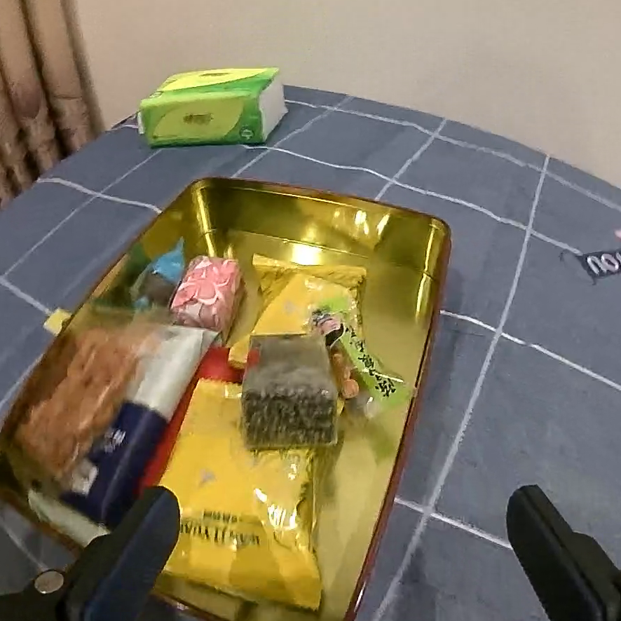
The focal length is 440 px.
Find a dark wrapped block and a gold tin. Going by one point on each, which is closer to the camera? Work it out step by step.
Dark wrapped block: pixel (287, 399), depth ≈ 16.1 cm
Gold tin: pixel (416, 287), depth ≈ 27.9 cm
Compare the depths: 16.1 < 27.9
Closer to the camera: dark wrapped block
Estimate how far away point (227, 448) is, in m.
0.17
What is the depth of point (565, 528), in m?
0.08
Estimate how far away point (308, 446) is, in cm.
17.3
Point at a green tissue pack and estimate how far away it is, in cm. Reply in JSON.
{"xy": [213, 108], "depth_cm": 35.7}
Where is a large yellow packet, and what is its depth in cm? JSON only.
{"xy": [241, 512], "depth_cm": 15.4}
